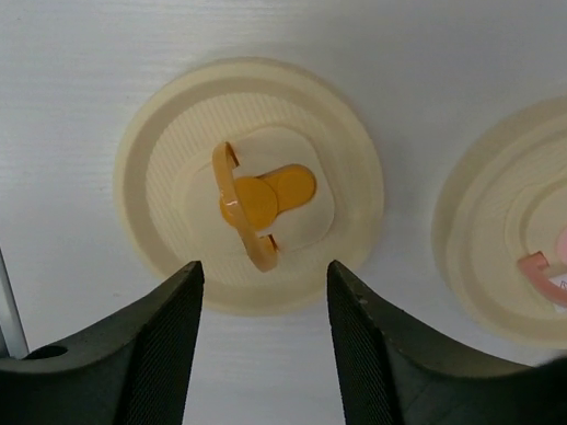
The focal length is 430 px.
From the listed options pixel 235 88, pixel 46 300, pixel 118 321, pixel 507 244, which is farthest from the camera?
pixel 46 300

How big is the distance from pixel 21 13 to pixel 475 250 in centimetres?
21.8

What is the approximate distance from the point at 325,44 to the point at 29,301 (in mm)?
203

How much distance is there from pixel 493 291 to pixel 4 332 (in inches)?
10.26

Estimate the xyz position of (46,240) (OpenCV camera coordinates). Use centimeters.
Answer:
(-12.0, 1.4, 21.3)

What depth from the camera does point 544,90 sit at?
0.176 metres

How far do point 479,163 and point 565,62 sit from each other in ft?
0.168

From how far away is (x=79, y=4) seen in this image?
0.170 m

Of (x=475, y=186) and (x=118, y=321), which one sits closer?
(x=118, y=321)

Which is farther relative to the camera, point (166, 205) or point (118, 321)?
point (166, 205)

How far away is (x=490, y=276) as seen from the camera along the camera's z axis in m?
0.196

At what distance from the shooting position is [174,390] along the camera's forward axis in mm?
105

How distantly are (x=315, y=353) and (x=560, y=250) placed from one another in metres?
0.127

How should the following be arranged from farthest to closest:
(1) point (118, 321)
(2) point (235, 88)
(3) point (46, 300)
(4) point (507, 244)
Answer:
(3) point (46, 300) → (4) point (507, 244) → (2) point (235, 88) → (1) point (118, 321)

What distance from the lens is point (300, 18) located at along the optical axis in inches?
6.66

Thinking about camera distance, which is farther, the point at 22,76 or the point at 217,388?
the point at 217,388

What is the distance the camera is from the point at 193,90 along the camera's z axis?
16.6cm

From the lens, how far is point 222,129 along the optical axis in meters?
0.174

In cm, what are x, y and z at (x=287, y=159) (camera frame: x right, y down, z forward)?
(0.1, -2.2, 17.4)

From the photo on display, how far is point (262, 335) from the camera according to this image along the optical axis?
0.755ft

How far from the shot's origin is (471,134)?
7.26 inches

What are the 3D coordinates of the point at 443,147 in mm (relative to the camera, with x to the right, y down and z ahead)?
(69, -28, 187)

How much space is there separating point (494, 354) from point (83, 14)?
25.5 centimetres
